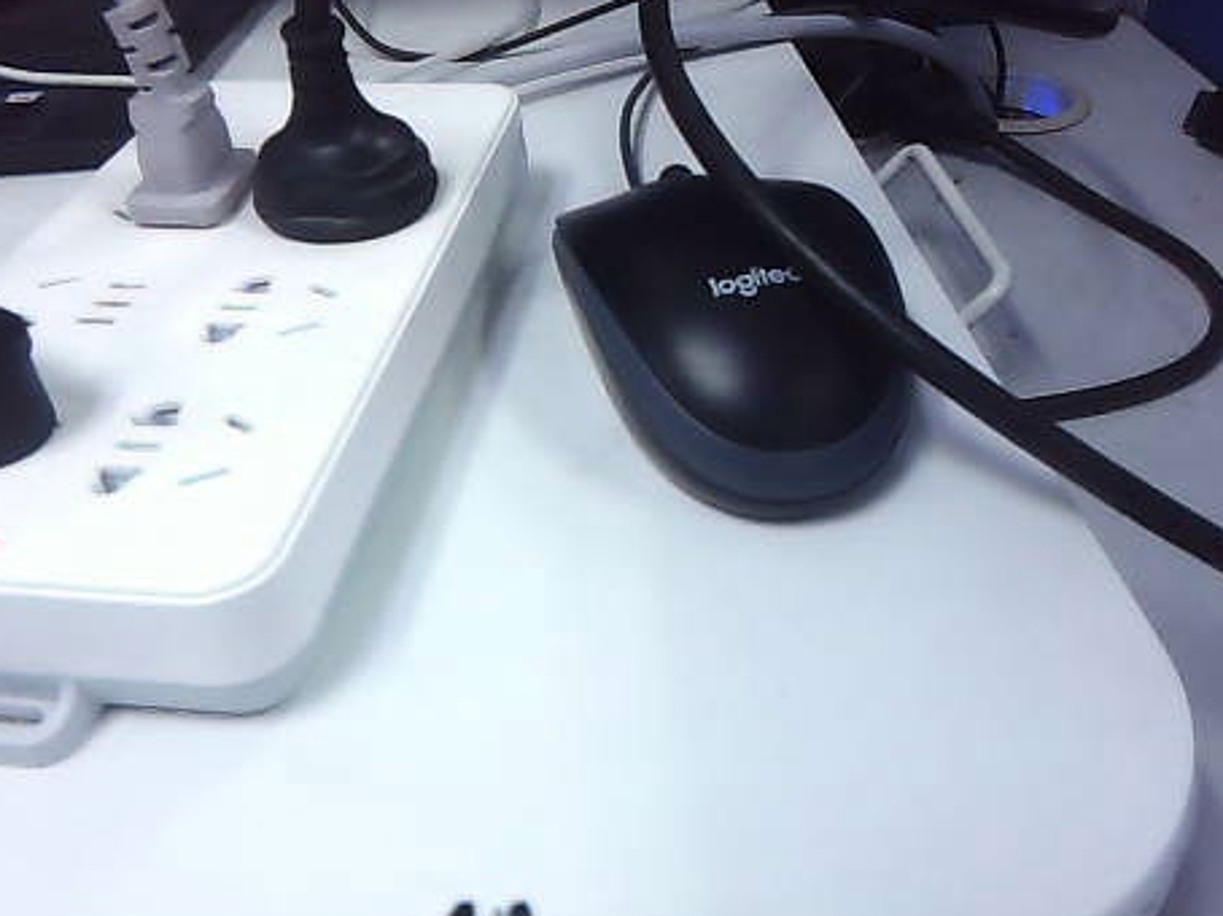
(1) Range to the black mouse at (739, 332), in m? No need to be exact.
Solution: 0.21 m
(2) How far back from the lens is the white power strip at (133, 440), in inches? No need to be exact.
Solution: 8 in
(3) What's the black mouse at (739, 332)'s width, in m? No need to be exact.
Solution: 0.04 m
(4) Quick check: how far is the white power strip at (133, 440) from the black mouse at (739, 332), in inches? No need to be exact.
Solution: 4 in
